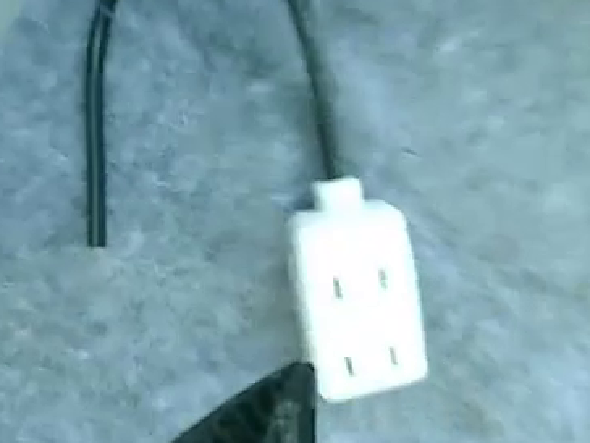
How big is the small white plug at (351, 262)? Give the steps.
Physical size ≈ 5.8 cm
Opposite edges: (338, 180), (373, 391)
Size in pixels = √((373 - 338)² + (391 - 180)²) = 214 px
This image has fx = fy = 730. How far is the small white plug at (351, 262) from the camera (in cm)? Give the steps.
Depth = focal length × physical size / size in pixels = 730 × 5.8 / 214 = 19.8 cm
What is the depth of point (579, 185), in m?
0.205
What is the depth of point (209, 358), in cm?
19.8
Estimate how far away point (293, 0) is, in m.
0.186
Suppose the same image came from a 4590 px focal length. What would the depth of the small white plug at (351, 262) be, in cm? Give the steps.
Depth = focal length × physical size / size in pixels = 4590 × 5.8 / 214 = 124.4 cm
